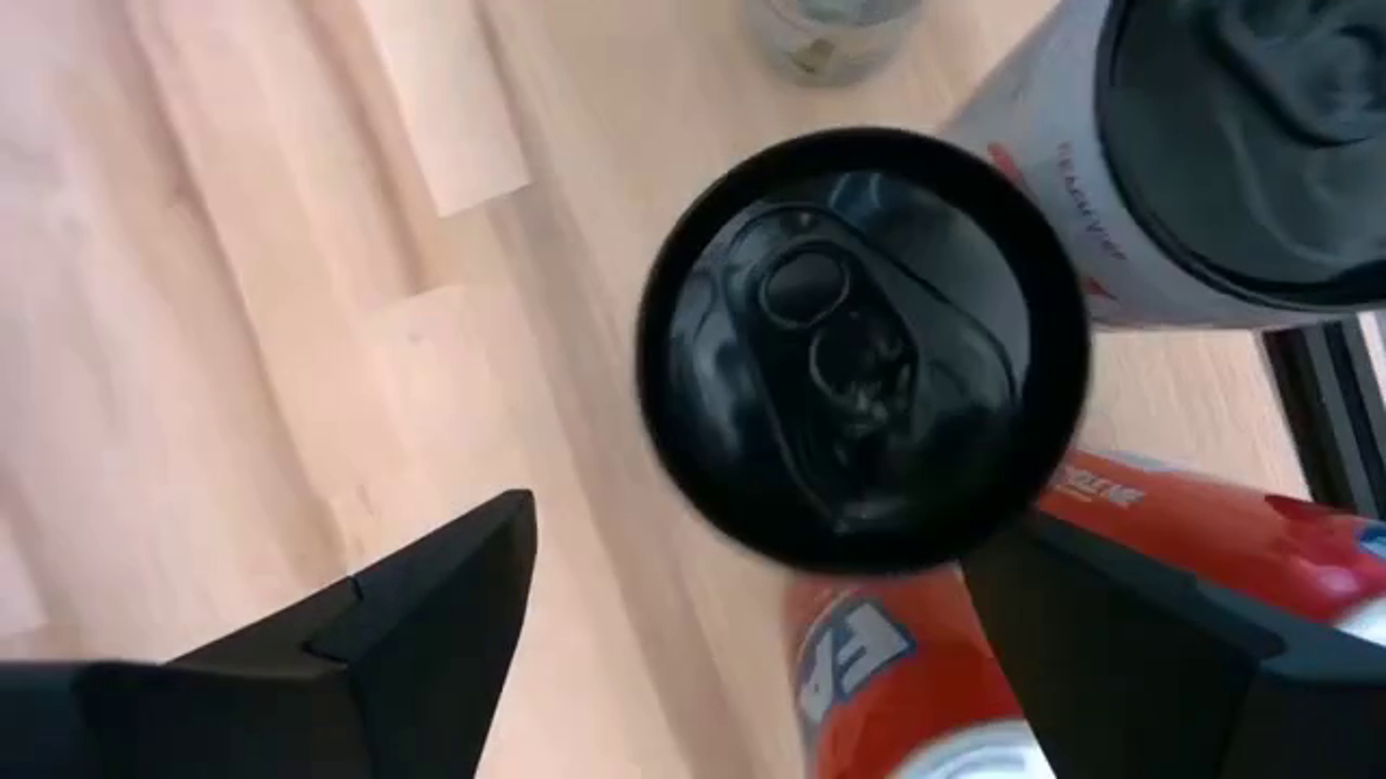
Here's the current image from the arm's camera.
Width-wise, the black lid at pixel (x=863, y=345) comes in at 5.1 cm.
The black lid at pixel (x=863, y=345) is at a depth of 8.3 cm.
